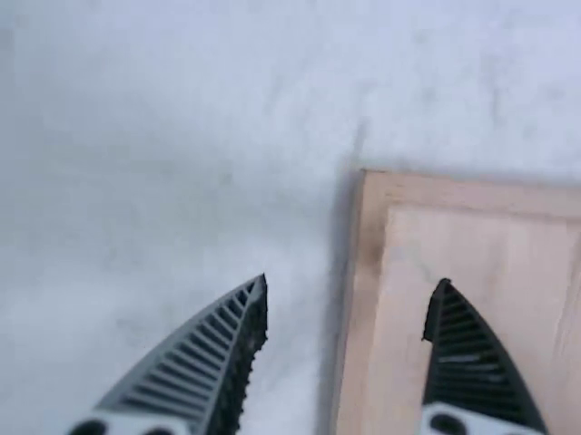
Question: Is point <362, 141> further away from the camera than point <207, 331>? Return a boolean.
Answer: True

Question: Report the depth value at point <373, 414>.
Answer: Looks like 15.7cm.

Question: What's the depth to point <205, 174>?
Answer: Estimated at 13.7cm.

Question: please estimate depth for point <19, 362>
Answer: Around 14.2cm.

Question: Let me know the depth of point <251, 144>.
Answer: Close to 13.6cm.

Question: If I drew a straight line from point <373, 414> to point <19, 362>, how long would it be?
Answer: I'd say 12.9cm.

